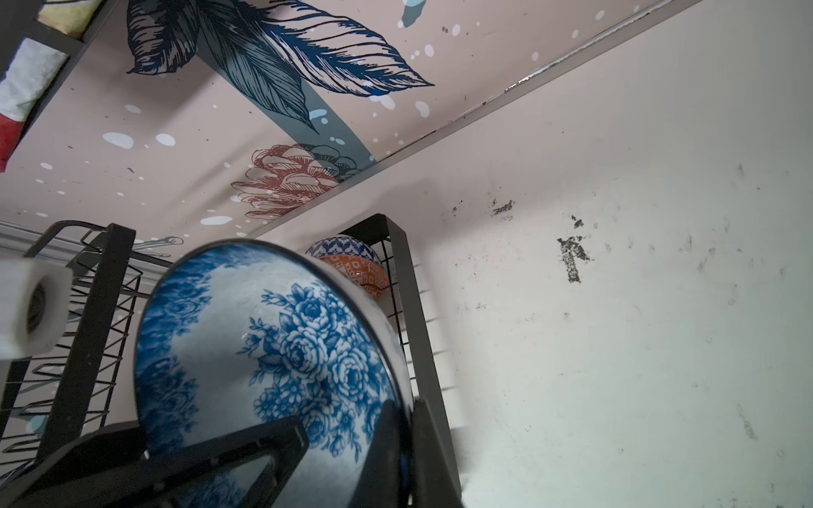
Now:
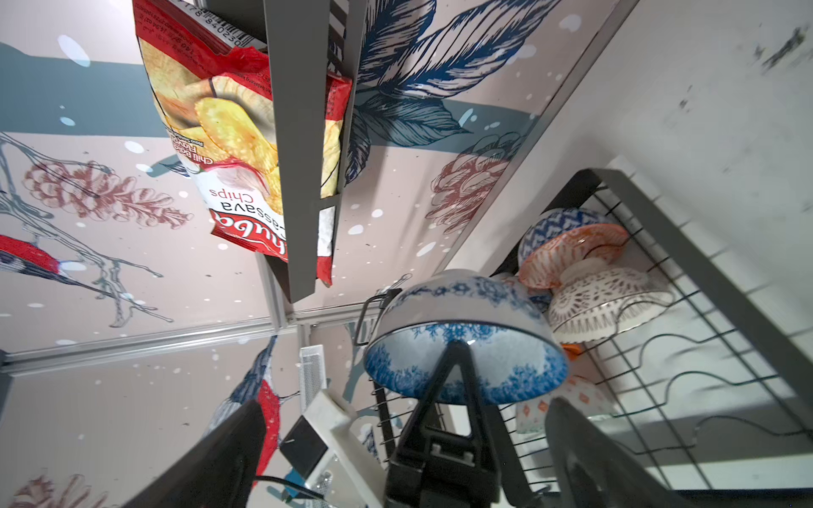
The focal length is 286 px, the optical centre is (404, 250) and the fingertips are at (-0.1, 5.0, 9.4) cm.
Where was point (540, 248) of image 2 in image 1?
[319, 258]
